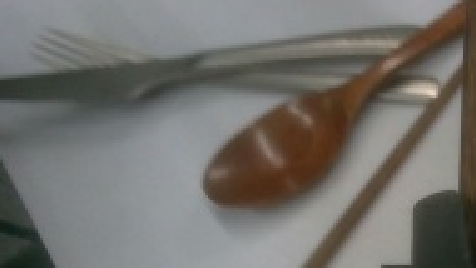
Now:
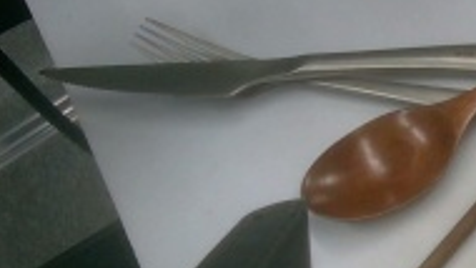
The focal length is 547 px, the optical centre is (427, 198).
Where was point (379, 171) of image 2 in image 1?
[276, 160]
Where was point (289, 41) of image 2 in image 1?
[191, 38]
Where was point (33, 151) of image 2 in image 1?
out of view
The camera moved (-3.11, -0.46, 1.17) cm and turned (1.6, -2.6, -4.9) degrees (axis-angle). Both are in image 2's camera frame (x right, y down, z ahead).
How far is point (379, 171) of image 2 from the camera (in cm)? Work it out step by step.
Match in image 1: (276, 160)
Lens distortion: small
Corrected for the turn = (276, 160) rotated by (-1.6, 2.6, 4.9) degrees = (306, 164)
Shift in x = 306 - 379 = -73 px
Pixels from centre = 306 - 427 = -121 px
Depth = (focal length * move right - pixels from centre * move ahead) / shift = (547 * (-3.11) - (-121) * 1.17) / (-73) = (-1701.17 - (-141.57)) / (-73) = -1559.6 / (-73) = 21.4 cm
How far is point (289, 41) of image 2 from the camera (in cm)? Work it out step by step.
Match in image 1: (191, 38)
Lens distortion: small
Corrected for the turn = (191, 38) rotated by (-1.6, 2.6, 4.9) degrees = (235, 39)
Shift in x = 235 - 289 = -54 px
Pixels from centre = 235 - 427 = -192 px
Depth = (focal length * move right - pixels from centre * move ahead) / shift = (547 * (-3.11) - (-192) * 1.17) / (-54) = (-1701.17 - (-224.64)) / (-54) = -1476.53 / (-54) = 27.3 cm
